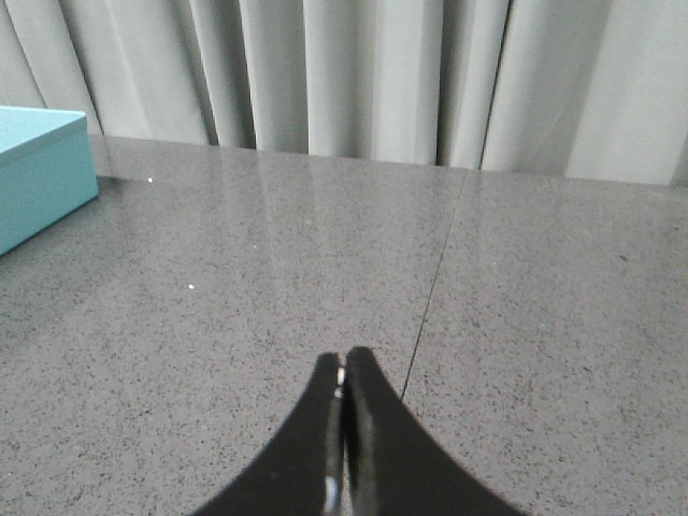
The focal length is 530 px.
nearer the camera? the spot at x=39, y=26 or the spot at x=91, y=219 -> The spot at x=91, y=219.
Of the two, the spot at x=527, y=117 and the spot at x=155, y=105, which one is farther back? -> The spot at x=155, y=105.
which one is more distant the spot at x=649, y=348 or the spot at x=44, y=24 -> The spot at x=44, y=24.
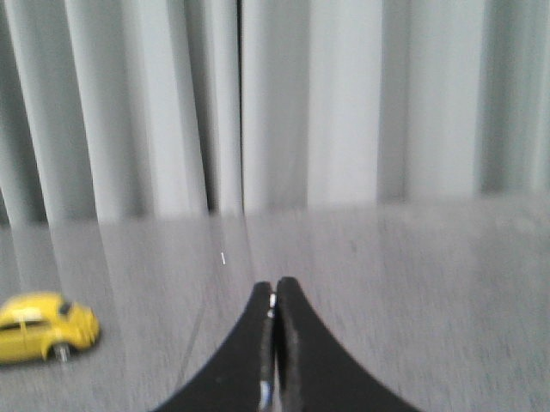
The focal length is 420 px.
nearer the camera? the spot at x=176, y=205 or the spot at x=312, y=251 -> The spot at x=312, y=251.
Of the two, the spot at x=250, y=103 and the spot at x=280, y=344, which one is farther back? -> The spot at x=250, y=103.
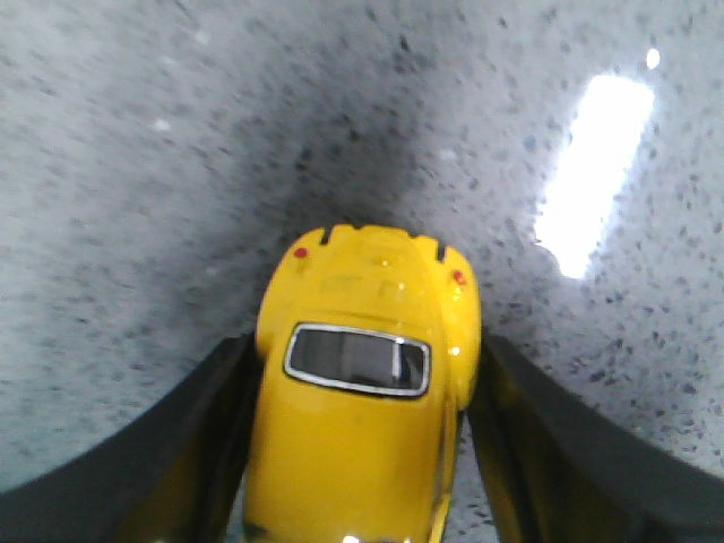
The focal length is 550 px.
nearer the camera? the spot at x=80, y=449 or the spot at x=631, y=369 -> The spot at x=631, y=369.
Of the two, the spot at x=428, y=158 and the spot at x=95, y=364, which one is farther back? -> The spot at x=95, y=364.
